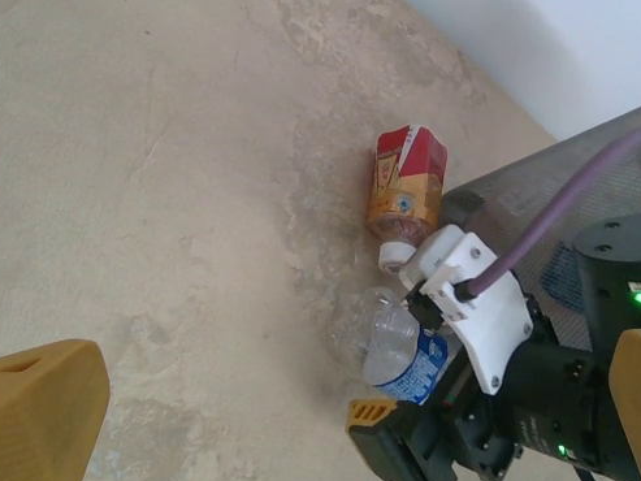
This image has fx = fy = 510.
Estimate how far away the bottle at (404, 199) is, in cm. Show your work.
Physical size ≈ 13.0 cm
Opposite edges: (395, 273), (415, 124)
Size in pixels = √((415 - 395)² + (273 - 124)²) = 150 px
Distance from the camera = focal length · physical size / size in pixels = 510 · 13.0 / 150 = 44.2 cm
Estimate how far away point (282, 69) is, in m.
0.43
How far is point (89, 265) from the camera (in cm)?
26.4
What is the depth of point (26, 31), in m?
0.28
